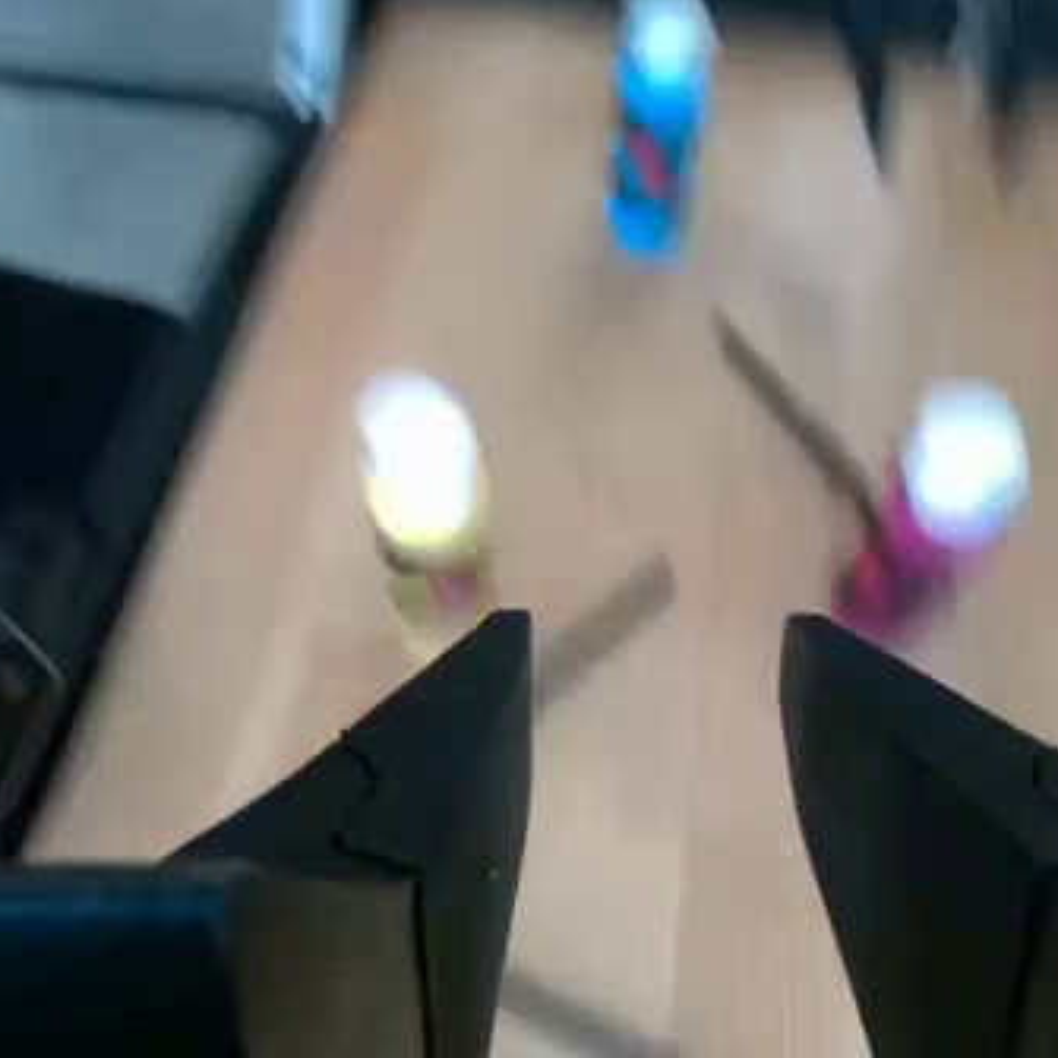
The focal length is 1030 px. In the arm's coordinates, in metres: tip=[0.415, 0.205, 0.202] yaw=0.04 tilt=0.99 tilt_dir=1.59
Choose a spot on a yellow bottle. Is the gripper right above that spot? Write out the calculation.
Yellow bottle: pixel (421, 491)
Where the gripper would land: (589, 1002)
Offset right in the image: about -0.046 m
Offset up in the image: about 0.103 m
Image right, in the arm's axes = (cos(yaw), sin(yaw)) = (cos(0.04), sin(0.04)) = (0.999, 0.040)
Image up, in the arm's axes = (-sin(yaw), cos(yaw)) = (-0.040, 0.999)
Move = offset right * image right + offset up * image up = -0.046 * (0.999, 0.040) + 0.103 * (-0.040, 0.999) = (-0.050, 0.101) m
Target = tip + move = (0.415, 0.205) + (-0.050, 0.101) = (0.365, 0.306) m
Distance to move = sqrt((-0.050)^2 + 0.101^2) = 0.113 m
Lined up (within 0.02 m)? 0.113 >= 0.02, so no
